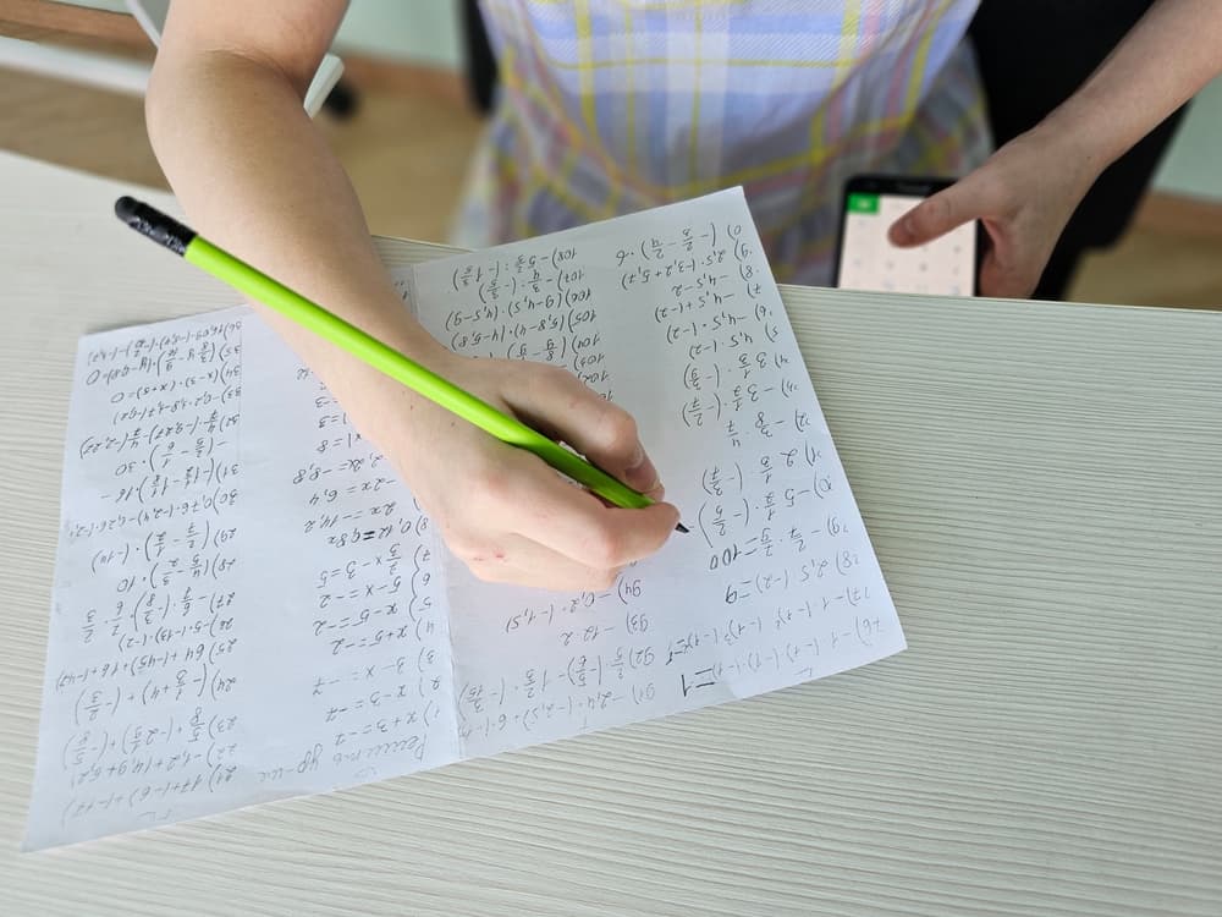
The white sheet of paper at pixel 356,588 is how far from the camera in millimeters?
Around 422 millimetres.

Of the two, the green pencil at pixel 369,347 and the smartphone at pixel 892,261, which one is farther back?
It would be the smartphone.

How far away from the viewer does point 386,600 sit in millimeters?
About 420 millimetres from the camera.

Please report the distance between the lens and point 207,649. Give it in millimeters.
Roughly 414 millimetres.

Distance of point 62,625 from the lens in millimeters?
422 millimetres or so.

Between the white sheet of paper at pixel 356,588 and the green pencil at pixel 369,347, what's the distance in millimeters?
Roughly 96 millimetres.

